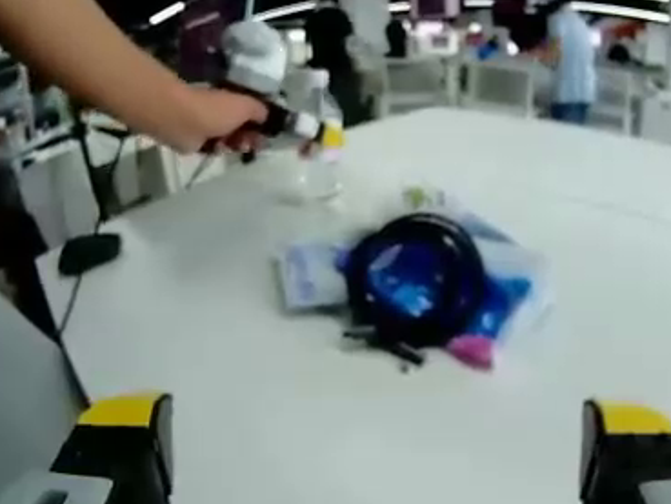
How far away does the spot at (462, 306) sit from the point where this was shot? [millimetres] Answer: 266
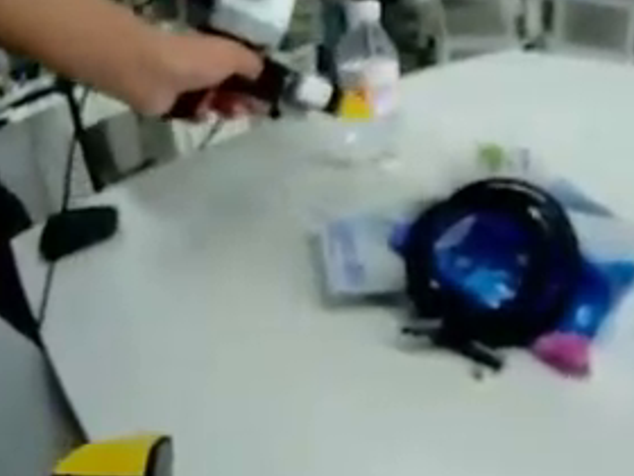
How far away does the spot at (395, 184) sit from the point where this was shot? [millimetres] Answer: 464
